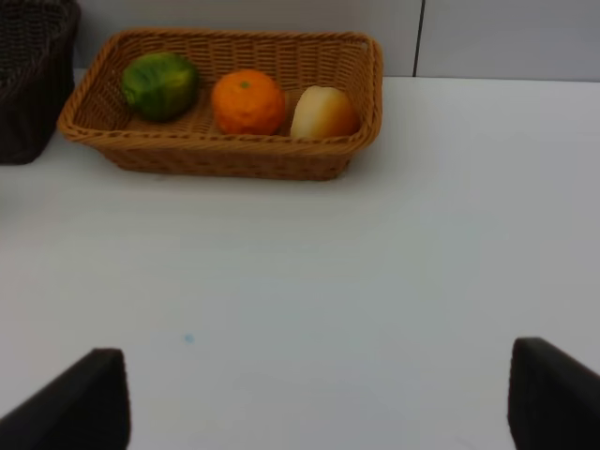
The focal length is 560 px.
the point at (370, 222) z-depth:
51.3 cm
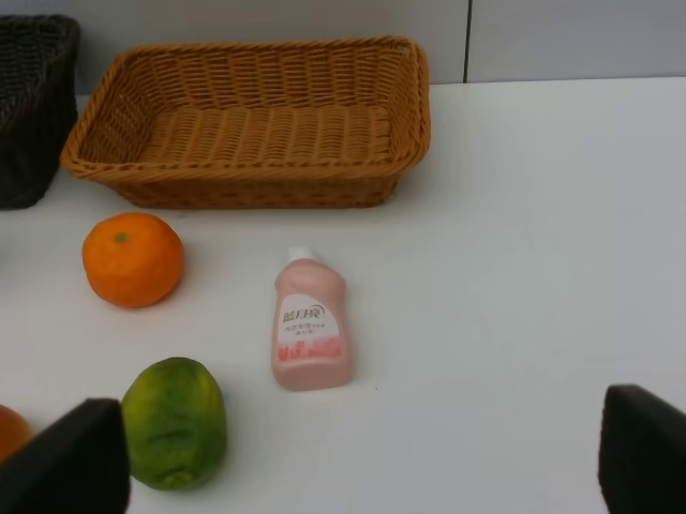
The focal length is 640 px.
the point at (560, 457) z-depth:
38.6 cm
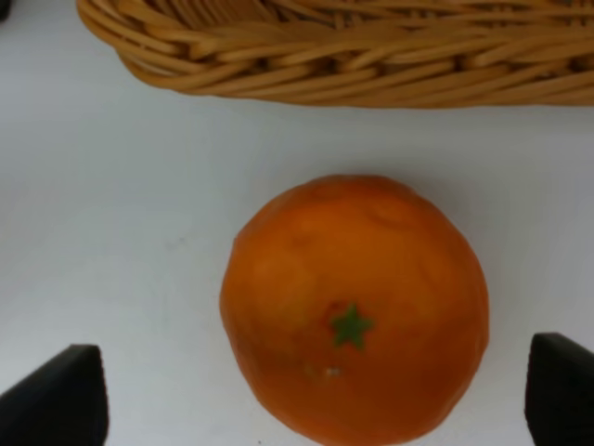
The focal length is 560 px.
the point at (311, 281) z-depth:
14.0 cm
